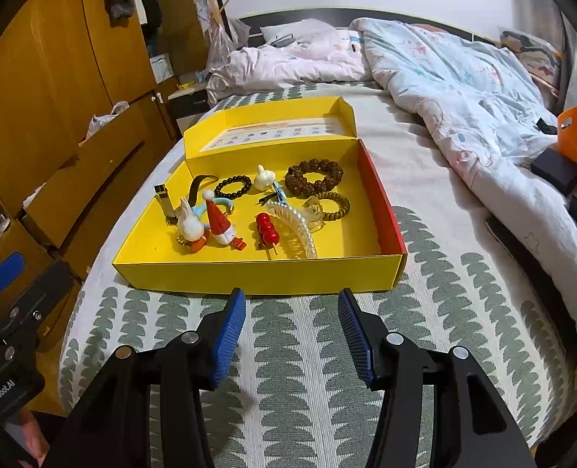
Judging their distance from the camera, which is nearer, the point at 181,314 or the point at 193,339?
the point at 193,339

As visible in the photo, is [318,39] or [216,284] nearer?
[216,284]

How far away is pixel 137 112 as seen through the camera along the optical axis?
95.1 centimetres

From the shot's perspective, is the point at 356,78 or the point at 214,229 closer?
the point at 214,229

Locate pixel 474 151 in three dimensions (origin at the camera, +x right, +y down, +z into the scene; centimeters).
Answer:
(33.3, -14.8, 30.2)

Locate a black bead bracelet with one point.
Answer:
(233, 185)

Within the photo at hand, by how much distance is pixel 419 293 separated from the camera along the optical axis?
213 mm

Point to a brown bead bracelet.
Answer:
(314, 176)

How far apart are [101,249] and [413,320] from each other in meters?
0.536

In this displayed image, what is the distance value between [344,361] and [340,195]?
0.712 feet

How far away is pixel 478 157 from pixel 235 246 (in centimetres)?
41.5

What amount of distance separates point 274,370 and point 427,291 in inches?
6.96

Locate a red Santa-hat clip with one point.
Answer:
(219, 221)

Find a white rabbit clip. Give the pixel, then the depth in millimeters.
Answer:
(191, 223), 271 millimeters

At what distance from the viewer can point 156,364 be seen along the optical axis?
0.212ft

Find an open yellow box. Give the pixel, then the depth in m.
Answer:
(256, 282), 0.222 m

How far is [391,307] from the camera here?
8.24 inches

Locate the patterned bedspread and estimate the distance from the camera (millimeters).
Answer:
(305,389), 178 millimeters

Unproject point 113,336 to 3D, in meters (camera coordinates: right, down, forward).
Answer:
(-0.235, 0.137, 0.227)

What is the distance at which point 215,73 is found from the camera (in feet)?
2.795

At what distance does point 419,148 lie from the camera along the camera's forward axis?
1.337ft

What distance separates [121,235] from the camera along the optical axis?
365 millimetres

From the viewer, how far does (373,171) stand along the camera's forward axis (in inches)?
10.94
